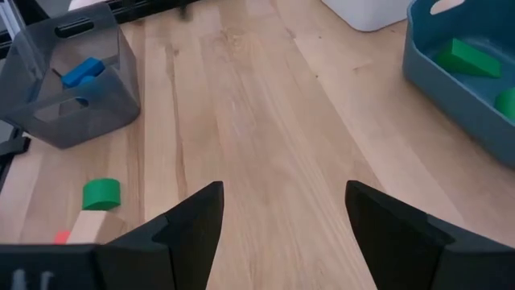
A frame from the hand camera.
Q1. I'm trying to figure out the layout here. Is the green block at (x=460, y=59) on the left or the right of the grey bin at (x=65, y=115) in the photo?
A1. Right.

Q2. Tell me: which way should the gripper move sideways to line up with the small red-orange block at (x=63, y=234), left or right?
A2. Left.

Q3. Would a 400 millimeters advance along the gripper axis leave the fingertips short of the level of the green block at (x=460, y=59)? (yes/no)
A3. No.

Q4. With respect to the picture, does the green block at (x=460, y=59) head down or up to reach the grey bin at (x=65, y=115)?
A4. Down.

